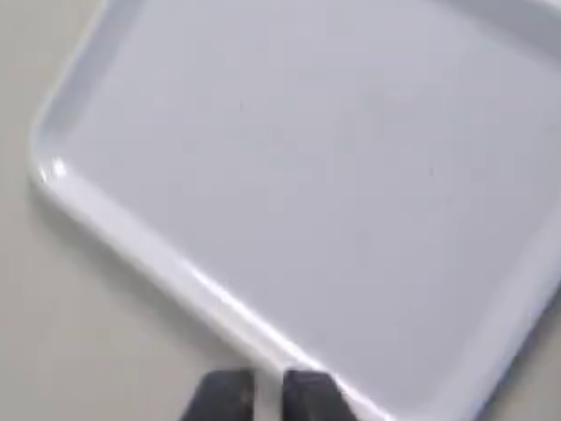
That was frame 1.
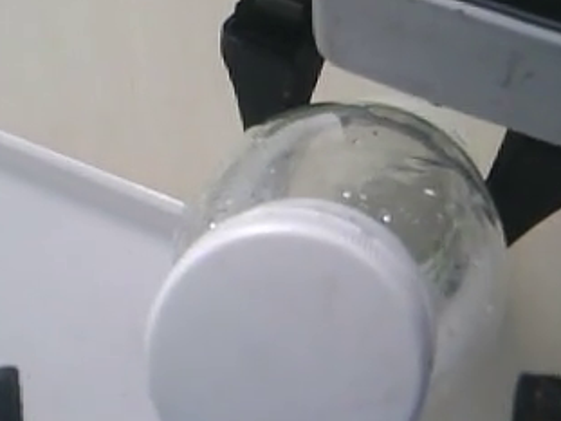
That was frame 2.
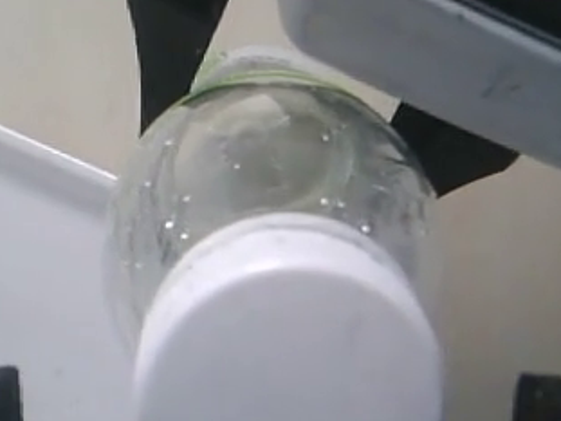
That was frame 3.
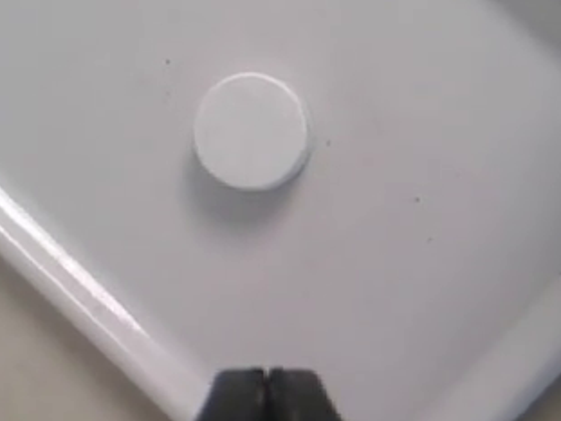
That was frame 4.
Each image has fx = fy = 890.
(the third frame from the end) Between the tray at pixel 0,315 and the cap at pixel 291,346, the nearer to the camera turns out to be the cap.
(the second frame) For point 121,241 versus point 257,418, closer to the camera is point 257,418.
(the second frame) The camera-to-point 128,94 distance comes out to 0.40 m.
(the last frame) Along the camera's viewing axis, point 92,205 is 0.31 m out.
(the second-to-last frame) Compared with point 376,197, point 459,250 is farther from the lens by 0.18 m.
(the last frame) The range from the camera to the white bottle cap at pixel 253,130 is 0.30 m.
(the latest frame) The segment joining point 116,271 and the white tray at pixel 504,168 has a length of 0.14 m.
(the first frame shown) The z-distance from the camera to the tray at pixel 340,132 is 0.40 m.
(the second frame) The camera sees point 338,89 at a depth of 0.36 m.
